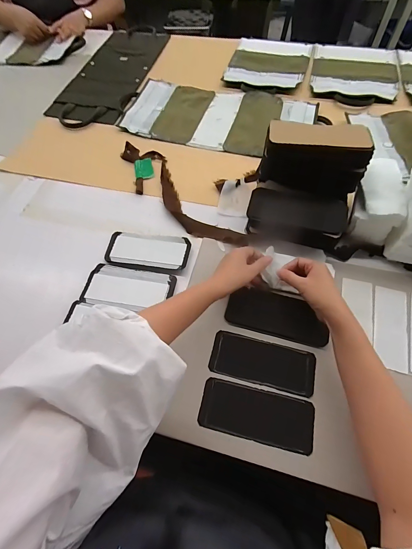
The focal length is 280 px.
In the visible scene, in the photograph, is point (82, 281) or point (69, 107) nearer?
point (82, 281)

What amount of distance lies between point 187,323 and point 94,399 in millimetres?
161

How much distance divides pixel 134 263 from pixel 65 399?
1.059ft

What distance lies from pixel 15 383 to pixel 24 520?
0.334 feet

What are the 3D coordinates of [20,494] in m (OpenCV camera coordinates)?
(-0.136, 0.162, 0.204)

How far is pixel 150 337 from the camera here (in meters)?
0.32

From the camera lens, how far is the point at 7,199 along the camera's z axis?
2.116ft

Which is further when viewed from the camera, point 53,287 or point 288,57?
point 288,57

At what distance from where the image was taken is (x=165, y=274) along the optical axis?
0.53m

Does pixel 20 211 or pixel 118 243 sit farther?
pixel 20 211

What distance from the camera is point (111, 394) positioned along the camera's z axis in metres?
0.28

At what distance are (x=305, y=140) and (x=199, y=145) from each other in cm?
33.9

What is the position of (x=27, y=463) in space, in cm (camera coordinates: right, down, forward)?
(-14.2, 15.0, 22.0)

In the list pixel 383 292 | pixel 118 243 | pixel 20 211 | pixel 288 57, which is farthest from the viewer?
pixel 288 57

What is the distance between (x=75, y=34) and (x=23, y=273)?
966 mm

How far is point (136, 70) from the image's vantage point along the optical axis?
34.18 inches

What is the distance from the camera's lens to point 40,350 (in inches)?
11.20

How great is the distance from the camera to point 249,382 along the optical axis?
0.44 m

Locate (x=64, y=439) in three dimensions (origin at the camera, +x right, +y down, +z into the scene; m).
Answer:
(-0.126, 0.146, 0.246)

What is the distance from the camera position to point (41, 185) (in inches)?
26.15

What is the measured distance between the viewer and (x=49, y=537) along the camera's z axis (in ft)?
0.77

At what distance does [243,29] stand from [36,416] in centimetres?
273.6

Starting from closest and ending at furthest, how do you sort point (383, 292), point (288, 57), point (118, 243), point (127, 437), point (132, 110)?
1. point (127, 437)
2. point (383, 292)
3. point (118, 243)
4. point (132, 110)
5. point (288, 57)
